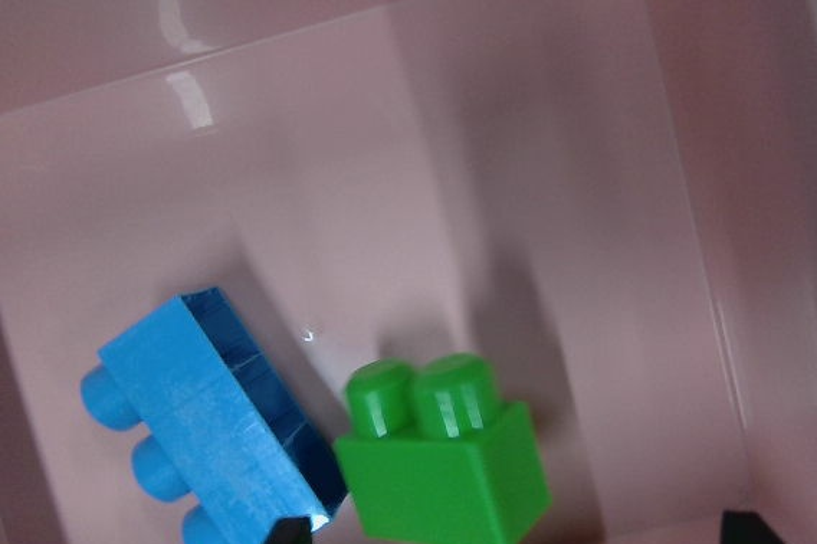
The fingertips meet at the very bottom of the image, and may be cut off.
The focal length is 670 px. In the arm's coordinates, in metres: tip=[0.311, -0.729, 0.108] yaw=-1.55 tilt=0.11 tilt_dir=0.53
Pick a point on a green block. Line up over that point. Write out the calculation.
Green block: at (439, 461)
Spot straight below the gripper: (510, 458)
Gap right in the image ~ -0.023 m
Gap up in the image ~ 0.000 m
Image right, in the arm's axes = (cos(yaw), sin(yaw)) = (cos(-1.55), sin(-1.55)) = (0.021, -1.000)
Image up, in the arm's axes = (-sin(yaw), cos(yaw)) = (1.000, 0.021)
Move = gap right * image right + gap up * image up = -0.023 * (0.021, -1.000) + 0.000 * (1.000, 0.021) = (0.000, 0.023) m
Target = tip + move = (0.311, -0.729) + (0.000, 0.023) = (0.311, -0.706) m
Length of the move = sqrt(0.000**2 + 0.023**2) = 0.023 m
Lined up before moving (within 0.02 m)? 0.023 >= 0.02, so no
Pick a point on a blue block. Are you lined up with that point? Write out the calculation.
Blue block: at (232, 439)
Spot straight below the gripper: (510, 458)
Gap right in the image ~ -0.098 m
Gap up in the image ~ 0.005 m
Image right, in the arm's axes = (cos(yaw), sin(yaw)) = (cos(-1.55), sin(-1.55)) = (0.021, -1.000)
Image up, in the arm's axes = (-sin(yaw), cos(yaw)) = (1.000, 0.021)
Move = gap right * image right + gap up * image up = -0.098 * (0.021, -1.000) + 0.005 * (1.000, 0.021) = (0.003, 0.098) m
Target = tip + move = (0.311, -0.729) + (0.003, 0.098) = (0.314, -0.631) m
Length of the move = sqrt(0.003**2 + 0.098**2) = 0.098 m
Lined up (within 0.02 m)? 0.098 >= 0.02, so no
